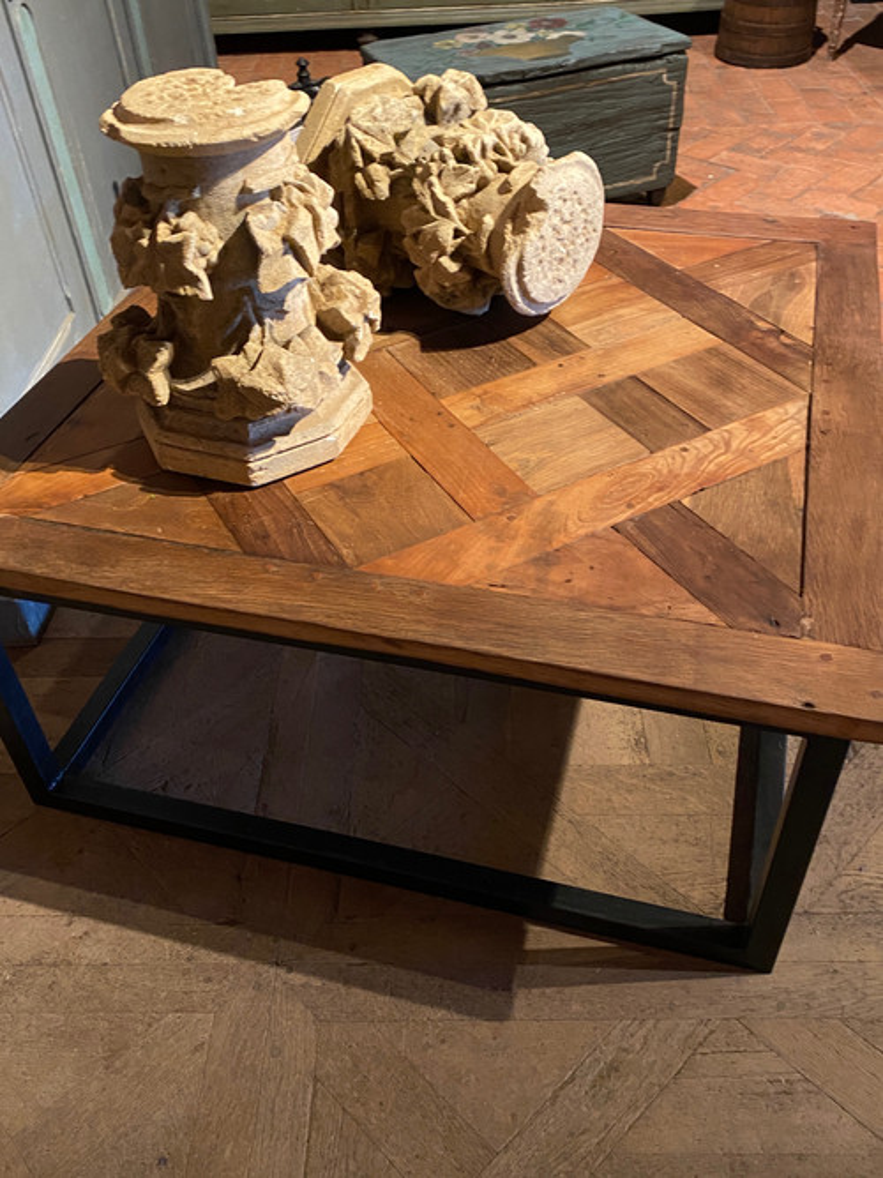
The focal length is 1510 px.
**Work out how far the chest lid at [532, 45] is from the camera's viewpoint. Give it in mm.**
2710 mm

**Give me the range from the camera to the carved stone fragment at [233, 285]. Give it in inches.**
60.9 in

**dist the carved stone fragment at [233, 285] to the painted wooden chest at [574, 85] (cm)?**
132.6 cm

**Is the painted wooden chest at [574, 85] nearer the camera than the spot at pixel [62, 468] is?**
no

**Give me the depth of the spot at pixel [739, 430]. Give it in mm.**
1686 mm

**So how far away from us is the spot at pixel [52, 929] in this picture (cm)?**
173.1 cm

